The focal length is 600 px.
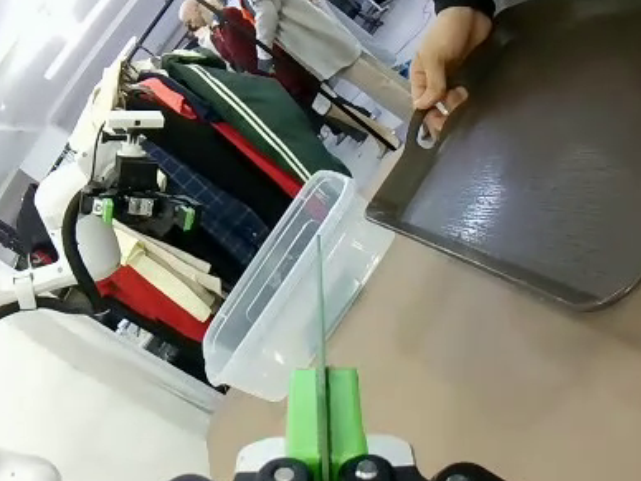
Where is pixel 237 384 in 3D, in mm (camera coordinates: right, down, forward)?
(-108, 187, 758)

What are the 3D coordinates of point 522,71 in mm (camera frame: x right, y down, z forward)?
(199, -165, 550)

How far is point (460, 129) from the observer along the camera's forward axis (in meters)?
0.625

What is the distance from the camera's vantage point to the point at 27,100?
4793 millimetres

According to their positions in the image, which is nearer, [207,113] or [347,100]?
[207,113]

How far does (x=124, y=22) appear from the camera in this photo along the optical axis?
6028 mm

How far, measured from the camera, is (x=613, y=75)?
407mm

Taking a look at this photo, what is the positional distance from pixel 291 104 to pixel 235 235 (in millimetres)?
464

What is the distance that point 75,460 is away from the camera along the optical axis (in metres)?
1.793

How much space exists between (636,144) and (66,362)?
1873 millimetres

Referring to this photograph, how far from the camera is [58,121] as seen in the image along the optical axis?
6184mm

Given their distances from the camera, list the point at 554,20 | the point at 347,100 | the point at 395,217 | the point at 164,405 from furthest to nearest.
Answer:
the point at 347,100 → the point at 164,405 → the point at 395,217 → the point at 554,20

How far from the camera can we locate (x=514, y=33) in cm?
59.5

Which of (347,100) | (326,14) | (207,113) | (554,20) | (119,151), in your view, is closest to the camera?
(554,20)

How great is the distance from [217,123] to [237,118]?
0.237 feet

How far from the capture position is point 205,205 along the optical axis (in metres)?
1.899

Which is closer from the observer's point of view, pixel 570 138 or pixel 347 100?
pixel 570 138

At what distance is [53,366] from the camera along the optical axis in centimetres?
179.9

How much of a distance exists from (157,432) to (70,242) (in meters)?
1.379

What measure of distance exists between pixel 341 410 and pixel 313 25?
10.473 feet

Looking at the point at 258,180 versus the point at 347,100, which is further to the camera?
the point at 347,100

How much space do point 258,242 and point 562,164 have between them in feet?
5.102

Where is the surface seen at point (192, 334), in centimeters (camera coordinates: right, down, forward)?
(-47.6, 35.0, 217.3)
